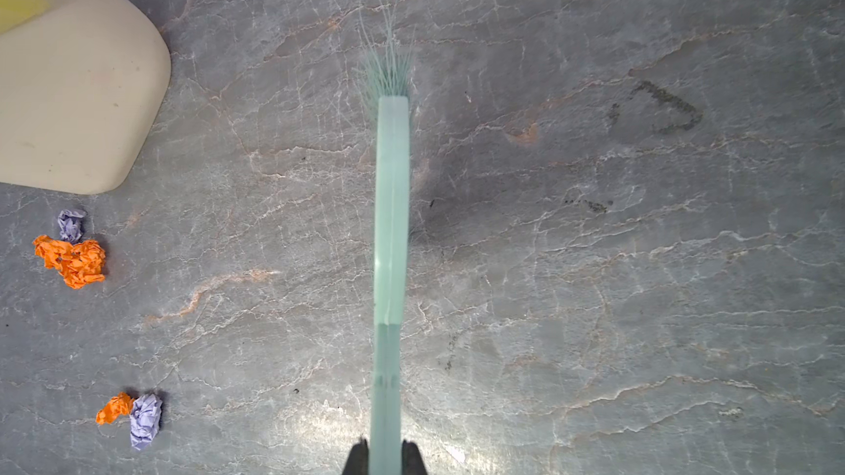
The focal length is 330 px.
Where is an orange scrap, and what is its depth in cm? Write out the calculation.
Location: (119, 405)
Opposite edges: (96, 421), (131, 398)
Span in the image = √((131 - 96)² + (421 - 398)²) = 42 px
Actual span ≈ 4.1 cm
Distance = focal length × actual span / span in the image = 330 × 4.1 / 42 = 32.2 cm
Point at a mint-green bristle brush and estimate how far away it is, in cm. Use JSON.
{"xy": [387, 64], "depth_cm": 26.0}
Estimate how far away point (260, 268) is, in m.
0.297
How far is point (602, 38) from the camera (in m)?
0.216
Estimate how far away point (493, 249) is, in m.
0.237
